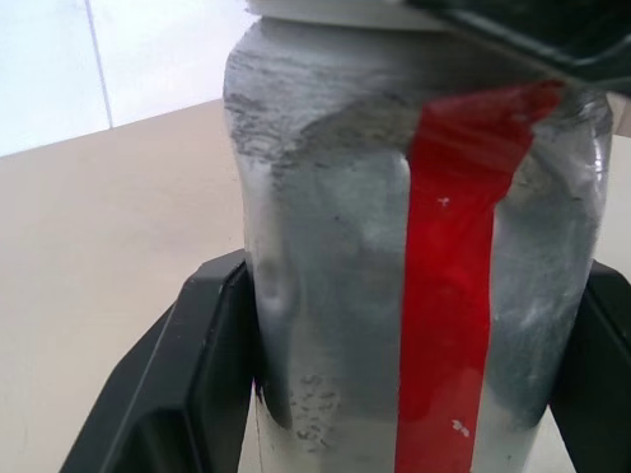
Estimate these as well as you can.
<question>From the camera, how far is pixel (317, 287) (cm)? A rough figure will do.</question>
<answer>about 7 centimetres</answer>
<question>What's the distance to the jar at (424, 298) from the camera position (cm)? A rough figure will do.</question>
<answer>about 6 centimetres</answer>
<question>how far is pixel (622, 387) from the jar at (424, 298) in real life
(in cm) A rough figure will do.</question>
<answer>about 3 centimetres</answer>
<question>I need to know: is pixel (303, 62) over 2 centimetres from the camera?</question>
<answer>yes</answer>
